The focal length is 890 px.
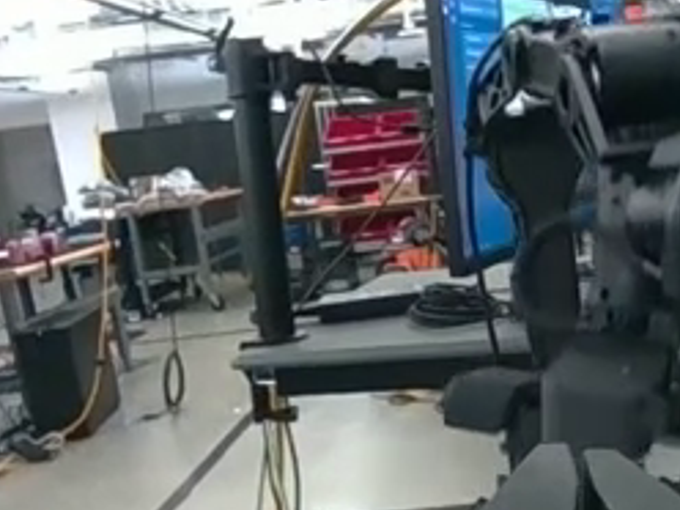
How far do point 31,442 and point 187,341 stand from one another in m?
1.587

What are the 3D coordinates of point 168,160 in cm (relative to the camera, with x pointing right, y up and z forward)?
(-101.5, 56.6, 579.0)

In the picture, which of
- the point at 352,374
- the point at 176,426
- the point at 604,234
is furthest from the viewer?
the point at 176,426

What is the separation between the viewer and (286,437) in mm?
1302

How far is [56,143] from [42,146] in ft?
0.434

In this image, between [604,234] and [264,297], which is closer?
[604,234]

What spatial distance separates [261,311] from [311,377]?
12.3cm

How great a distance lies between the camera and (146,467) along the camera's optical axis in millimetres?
3820

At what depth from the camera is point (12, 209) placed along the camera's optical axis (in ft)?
18.037

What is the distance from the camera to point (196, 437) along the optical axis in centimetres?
410.2

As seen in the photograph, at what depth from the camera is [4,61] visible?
5.609 m

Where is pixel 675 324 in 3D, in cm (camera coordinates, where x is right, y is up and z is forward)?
(15.1, -3.1, 38.1)

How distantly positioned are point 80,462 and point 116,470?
273 mm

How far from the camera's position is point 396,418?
4.066 meters

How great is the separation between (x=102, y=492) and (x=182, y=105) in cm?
284.1

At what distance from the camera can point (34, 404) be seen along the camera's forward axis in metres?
4.416

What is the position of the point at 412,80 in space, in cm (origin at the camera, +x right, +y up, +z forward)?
(11.0, 24.9, 130.5)

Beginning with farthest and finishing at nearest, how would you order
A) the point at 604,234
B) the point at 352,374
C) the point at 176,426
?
the point at 176,426
the point at 352,374
the point at 604,234

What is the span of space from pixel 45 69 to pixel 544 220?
5428mm

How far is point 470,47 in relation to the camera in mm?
1022

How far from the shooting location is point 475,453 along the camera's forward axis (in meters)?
3.436
